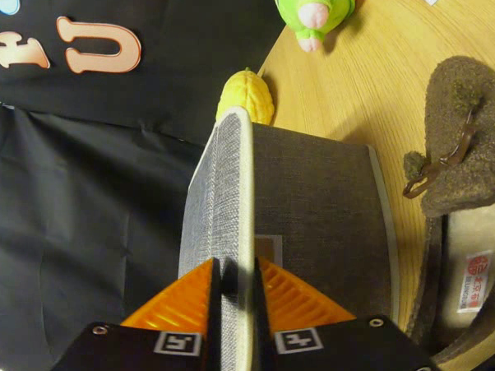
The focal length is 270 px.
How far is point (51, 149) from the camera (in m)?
1.015
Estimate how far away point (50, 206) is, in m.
0.923
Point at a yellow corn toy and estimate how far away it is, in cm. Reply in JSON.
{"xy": [247, 96], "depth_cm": 54.2}
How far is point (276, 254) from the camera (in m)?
0.170
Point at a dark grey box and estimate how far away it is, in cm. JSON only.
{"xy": [320, 211], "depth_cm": 20.3}
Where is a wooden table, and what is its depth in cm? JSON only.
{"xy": [398, 63], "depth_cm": 24.5}
